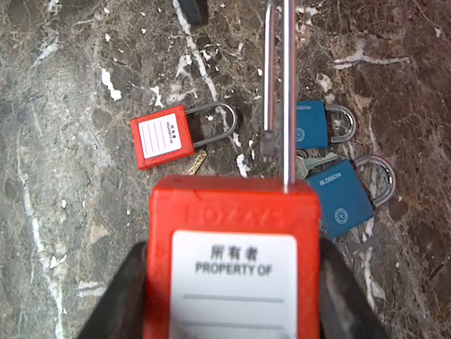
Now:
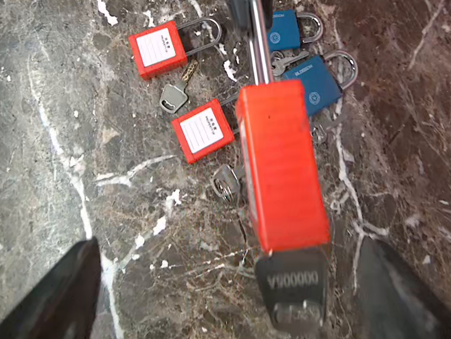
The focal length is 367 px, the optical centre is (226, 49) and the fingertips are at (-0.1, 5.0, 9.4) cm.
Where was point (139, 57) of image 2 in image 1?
[140, 145]
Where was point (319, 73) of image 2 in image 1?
[348, 182]
